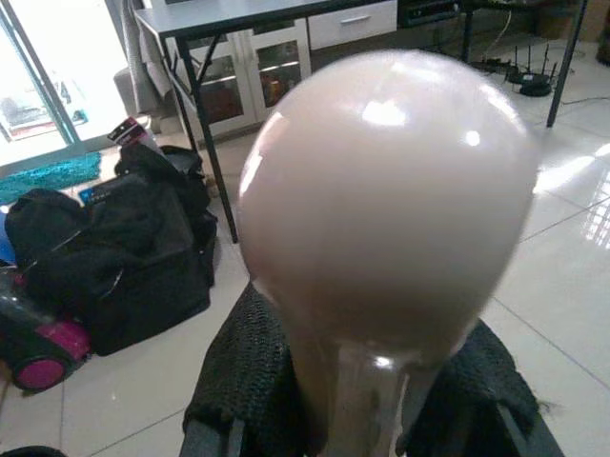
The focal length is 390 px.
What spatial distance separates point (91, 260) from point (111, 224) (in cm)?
12.1

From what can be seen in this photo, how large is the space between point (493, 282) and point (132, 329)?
1.068 meters

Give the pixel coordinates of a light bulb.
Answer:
(386, 200)

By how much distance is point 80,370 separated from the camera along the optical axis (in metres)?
0.967

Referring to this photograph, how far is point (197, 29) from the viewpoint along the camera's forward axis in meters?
0.903

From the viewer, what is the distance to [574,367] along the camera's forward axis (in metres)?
0.828

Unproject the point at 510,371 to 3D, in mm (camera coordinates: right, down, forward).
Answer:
(33, 24, 65)

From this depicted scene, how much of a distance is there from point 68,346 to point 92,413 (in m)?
0.166

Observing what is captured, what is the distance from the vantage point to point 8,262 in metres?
0.883

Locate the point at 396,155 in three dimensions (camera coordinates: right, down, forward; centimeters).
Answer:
(1.0, -0.9, 4.7)

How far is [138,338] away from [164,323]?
0.241ft

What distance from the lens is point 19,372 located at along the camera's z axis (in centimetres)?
87.7

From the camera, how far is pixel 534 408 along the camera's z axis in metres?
0.068

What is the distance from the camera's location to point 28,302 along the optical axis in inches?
33.73

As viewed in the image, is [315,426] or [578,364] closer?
[315,426]

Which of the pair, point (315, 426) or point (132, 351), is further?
point (132, 351)

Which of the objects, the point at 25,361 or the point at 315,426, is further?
the point at 25,361

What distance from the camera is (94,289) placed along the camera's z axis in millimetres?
857
